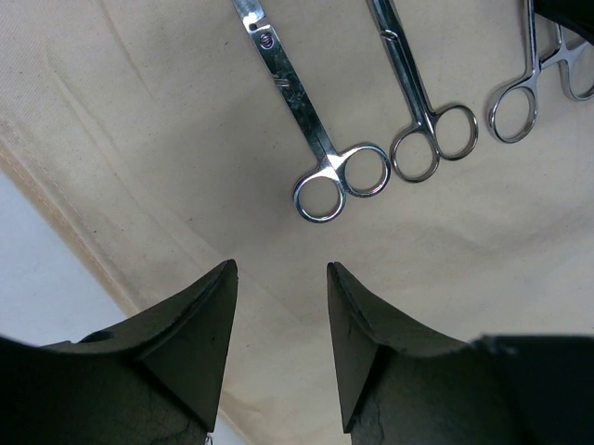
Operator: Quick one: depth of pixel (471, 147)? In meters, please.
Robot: Approx. 0.189m
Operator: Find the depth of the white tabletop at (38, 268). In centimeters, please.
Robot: Approx. 17.8cm
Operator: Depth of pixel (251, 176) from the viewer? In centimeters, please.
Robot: Approx. 17.6cm
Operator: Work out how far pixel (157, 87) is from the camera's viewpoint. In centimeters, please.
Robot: Approx. 15.5cm
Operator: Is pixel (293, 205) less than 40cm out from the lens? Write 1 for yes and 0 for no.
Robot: 1
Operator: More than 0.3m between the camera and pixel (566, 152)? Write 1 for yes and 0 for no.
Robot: 0
